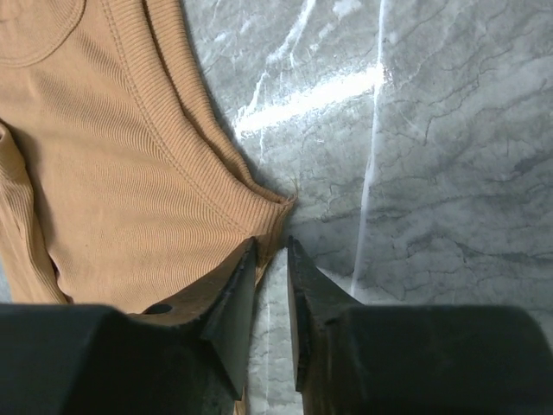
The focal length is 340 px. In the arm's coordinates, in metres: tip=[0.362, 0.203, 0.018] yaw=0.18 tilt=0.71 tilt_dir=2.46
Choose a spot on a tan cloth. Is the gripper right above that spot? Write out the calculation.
Tan cloth: at (130, 194)
Where the gripper would land: (273, 246)
Offset right in the image ≈ -0.088 m
Offset up in the image ≈ 0.011 m
Image right, in the arm's axes = (cos(yaw), sin(yaw)) = (cos(0.18), sin(0.18)) = (0.984, 0.179)
Image up, in the arm's axes = (-sin(yaw), cos(yaw)) = (-0.179, 0.984)
Move = offset right × image right + offset up × image up = -0.088 × (0.984, 0.179) + 0.011 × (-0.179, 0.984) = (-0.089, -0.005) m
New position = tip + move = (0.362, 0.203) + (-0.089, -0.005) = (0.273, 0.198) m
Length of the move = √((-0.089)² + (-0.005)²) = 0.089 m
Lined up (within 0.02 m)? 0.089 ≥ 0.02, so no
